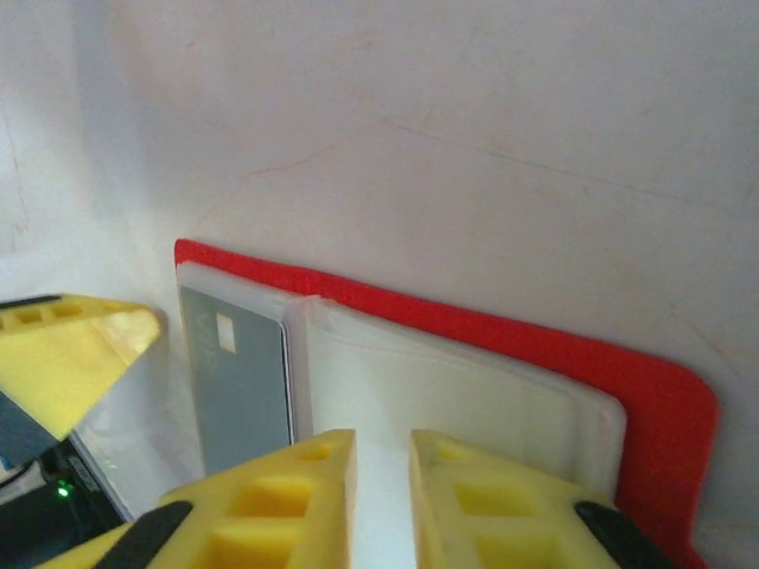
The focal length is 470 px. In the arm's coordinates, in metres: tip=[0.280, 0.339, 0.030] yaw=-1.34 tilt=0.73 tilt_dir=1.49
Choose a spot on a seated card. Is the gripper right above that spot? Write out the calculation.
Seated card: at (243, 379)
Where the gripper would land: (426, 421)
Gap right in the image ≈ -0.064 m
Gap up in the image ≈ -0.009 m (measured parallel to the ground, though from here the point appears above the landing spot)
Image right, in the arm's axes = (cos(yaw), sin(yaw)) = (cos(-1.34), sin(-1.34)) = (0.229, -0.973)
Image up, in the arm's axes = (-sin(yaw), cos(yaw)) = (0.973, 0.229)
Move = gap right × image right + gap up × image up = -0.064 × (0.229, -0.973) + (-0.009) × (0.973, 0.229) = (-0.023, 0.060) m
Goal = tip + move = (0.280, 0.339) + (-0.023, 0.060) = (0.257, 0.399) m
Length of the move = √((-0.023)² + 0.060²) = 0.064 m
Lined up (within 0.02 m)? 0.064 ≥ 0.02, so no
